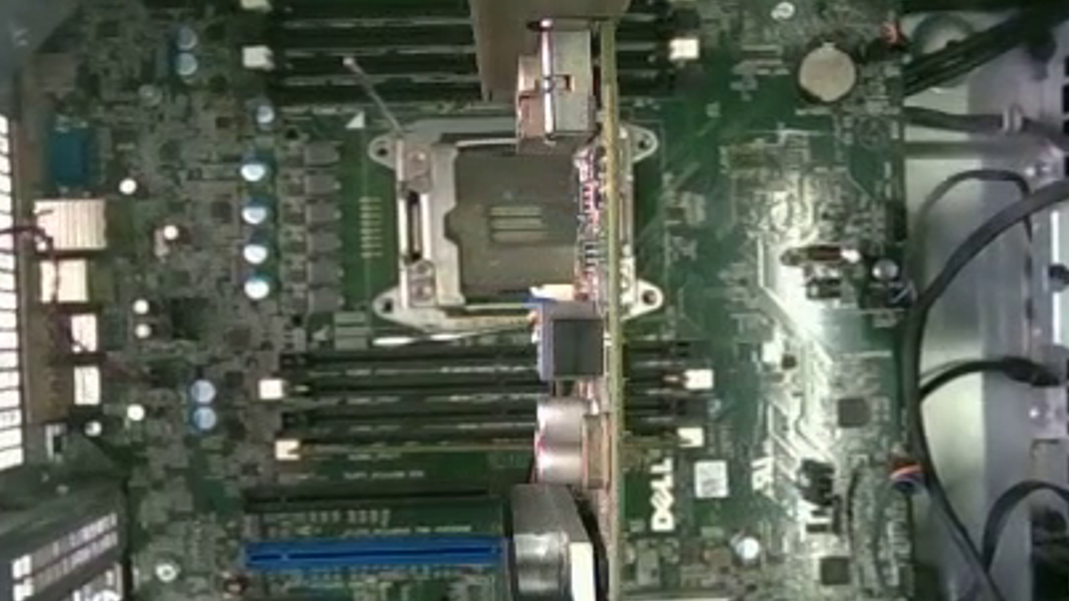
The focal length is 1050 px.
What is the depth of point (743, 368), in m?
0.38
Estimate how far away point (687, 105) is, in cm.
37.7
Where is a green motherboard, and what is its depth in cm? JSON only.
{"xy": [333, 232], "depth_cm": 37.3}
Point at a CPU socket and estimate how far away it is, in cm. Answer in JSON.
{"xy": [487, 211], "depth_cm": 37.4}
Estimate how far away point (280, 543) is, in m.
0.37
